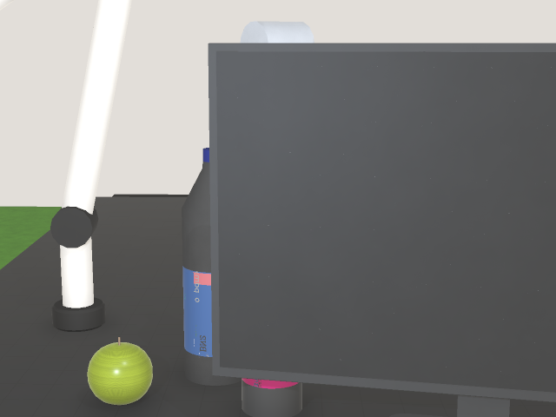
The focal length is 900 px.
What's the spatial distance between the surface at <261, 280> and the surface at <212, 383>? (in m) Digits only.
0.259
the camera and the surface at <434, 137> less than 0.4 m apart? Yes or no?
no
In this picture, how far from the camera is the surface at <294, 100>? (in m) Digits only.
0.951
